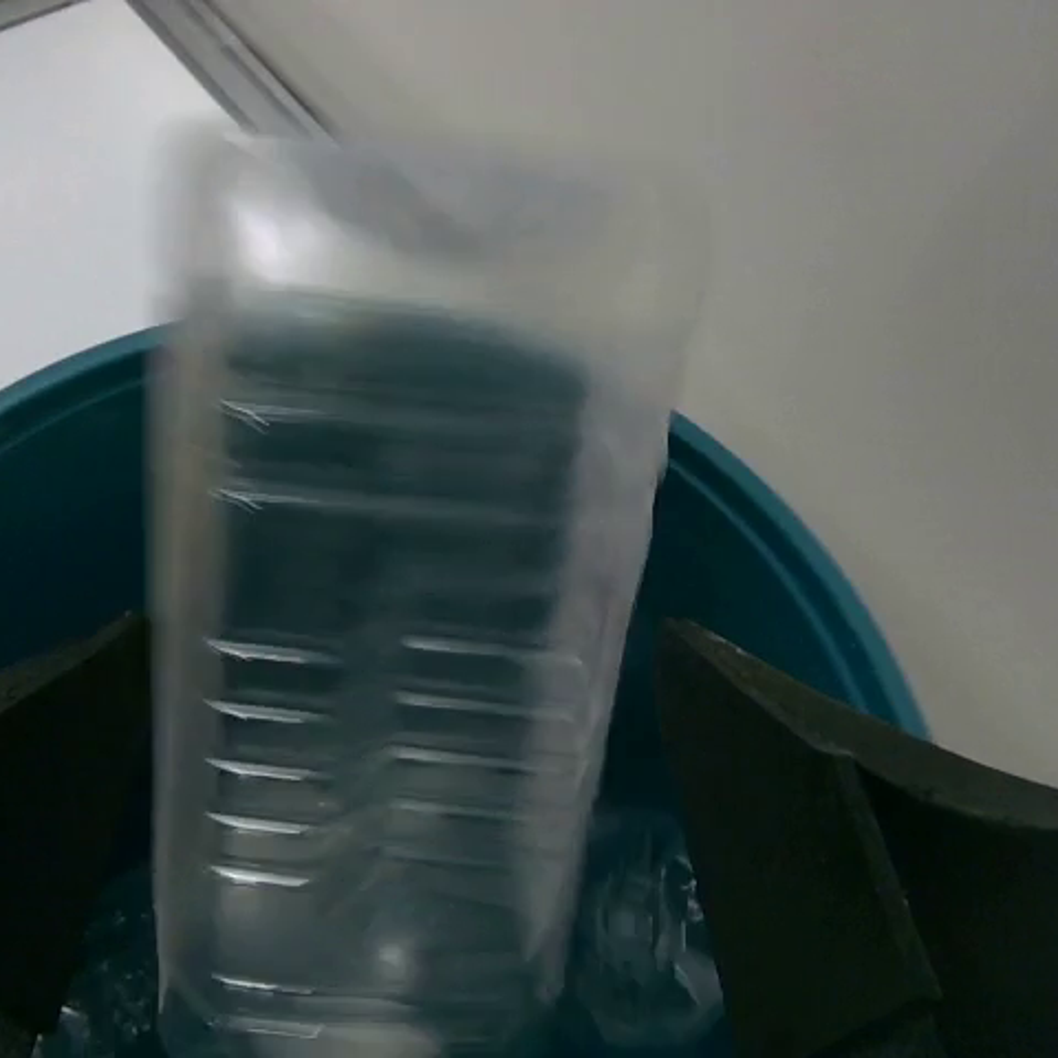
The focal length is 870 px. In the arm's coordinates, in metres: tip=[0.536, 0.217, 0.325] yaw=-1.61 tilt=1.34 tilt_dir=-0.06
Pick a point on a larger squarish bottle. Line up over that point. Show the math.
Larger squarish bottle: pixel (446, 726)
Spot straight below the gripper: (391, 669)
Error right in the picture ≈ 0.011 m
Error up in the picture ≈ -0.010 m
Picture right, in the arm's axes = (cos(yaw), sin(yaw)) = (cos(-1.61), sin(-1.61)) = (-0.039, -0.999)
Picture up, in the arm's axes = (-sin(yaw), cos(yaw)) = (0.999, -0.039)
Move = error right · picture right + error up · picture up = 0.011 · (-0.039, -0.999) + (-0.010) · (0.999, -0.039) = (-0.010, -0.011) m
Target = tip + move = (0.536, 0.217) + (-0.010, -0.011) = (0.526, 0.206) m
Distance to move = √((-0.010)² + (-0.011)²) = 0.015 m
Lined up to begin with (within 0.02 m)? 0.015 < 0.02, so yes
